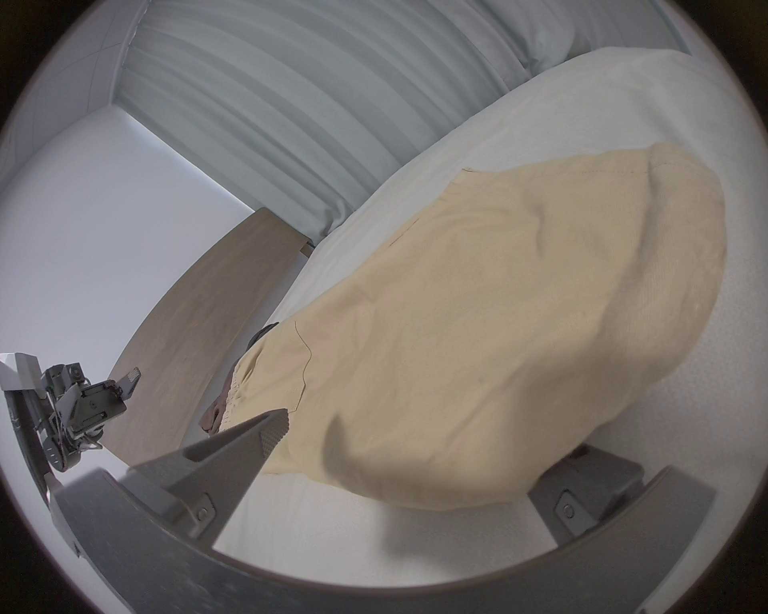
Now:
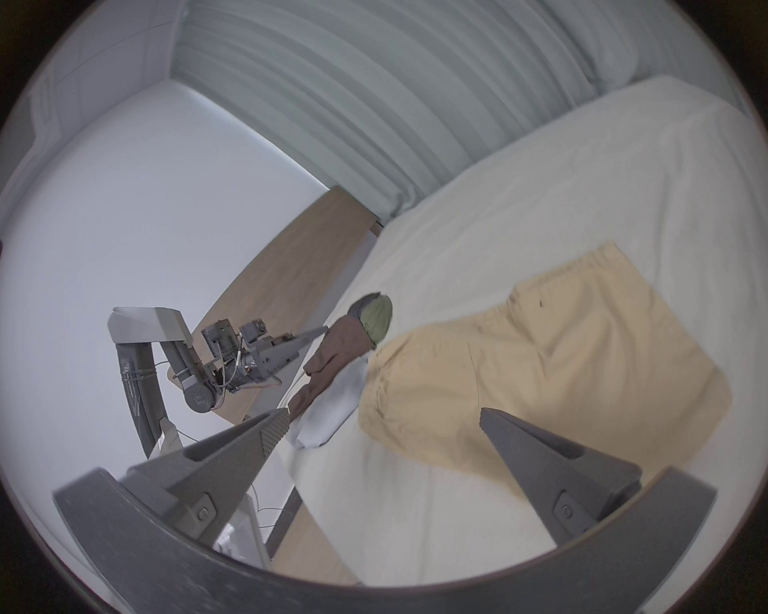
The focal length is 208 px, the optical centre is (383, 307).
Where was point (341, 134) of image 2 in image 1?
[263, 150]
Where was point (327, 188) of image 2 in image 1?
[252, 211]
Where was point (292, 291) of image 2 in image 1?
[207, 328]
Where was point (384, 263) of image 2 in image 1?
[301, 286]
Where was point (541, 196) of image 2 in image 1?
[461, 163]
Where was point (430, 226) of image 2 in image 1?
[346, 237]
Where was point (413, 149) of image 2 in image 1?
[337, 159]
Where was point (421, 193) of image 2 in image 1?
[350, 207]
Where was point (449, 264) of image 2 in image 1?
[343, 276]
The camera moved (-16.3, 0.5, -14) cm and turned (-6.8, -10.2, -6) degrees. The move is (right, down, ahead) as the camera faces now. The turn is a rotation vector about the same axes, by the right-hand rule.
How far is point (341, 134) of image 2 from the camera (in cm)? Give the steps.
In image 1: (263, 150)
Lens distortion: too large to triangulate
Depth ≈ 100.7 cm
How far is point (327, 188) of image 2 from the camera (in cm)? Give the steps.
In image 1: (252, 211)
Lens distortion: too large to triangulate
Depth ≈ 132.7 cm
